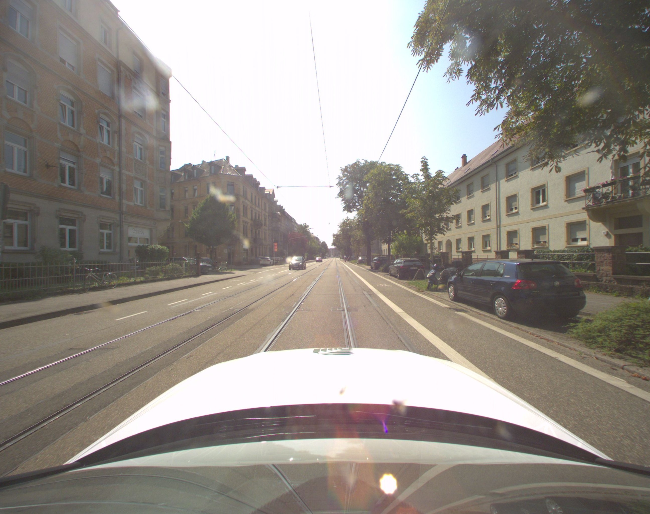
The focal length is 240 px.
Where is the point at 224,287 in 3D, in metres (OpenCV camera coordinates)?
(-5.66, 1.68, 13.08)

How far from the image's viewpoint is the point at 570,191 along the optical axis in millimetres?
15835

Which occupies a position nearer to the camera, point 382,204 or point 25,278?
point 25,278

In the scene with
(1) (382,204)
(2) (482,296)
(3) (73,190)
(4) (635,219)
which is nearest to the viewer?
(2) (482,296)

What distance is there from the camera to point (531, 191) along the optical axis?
61.5 ft

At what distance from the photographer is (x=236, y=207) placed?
4244cm

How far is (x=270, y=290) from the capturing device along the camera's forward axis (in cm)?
1123

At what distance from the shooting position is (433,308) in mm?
7470

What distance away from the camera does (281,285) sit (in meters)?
13.1

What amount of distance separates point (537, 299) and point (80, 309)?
12960 millimetres

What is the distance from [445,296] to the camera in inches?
387

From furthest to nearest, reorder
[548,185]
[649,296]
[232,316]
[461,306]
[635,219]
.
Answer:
[548,185]
[635,219]
[461,306]
[232,316]
[649,296]

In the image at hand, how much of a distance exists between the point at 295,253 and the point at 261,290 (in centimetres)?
6184

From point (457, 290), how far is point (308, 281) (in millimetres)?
8531

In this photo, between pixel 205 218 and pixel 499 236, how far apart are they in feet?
97.2

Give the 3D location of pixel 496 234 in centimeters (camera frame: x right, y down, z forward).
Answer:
(1574, -197, 2295)

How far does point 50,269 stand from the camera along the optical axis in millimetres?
9571

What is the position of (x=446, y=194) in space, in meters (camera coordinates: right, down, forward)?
(6.54, -3.37, 13.65)

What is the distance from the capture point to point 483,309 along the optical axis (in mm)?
7241

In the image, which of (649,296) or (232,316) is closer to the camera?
(649,296)

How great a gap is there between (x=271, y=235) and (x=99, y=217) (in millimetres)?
46595

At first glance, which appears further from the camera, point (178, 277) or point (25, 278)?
point (178, 277)

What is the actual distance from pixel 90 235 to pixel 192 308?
1555cm
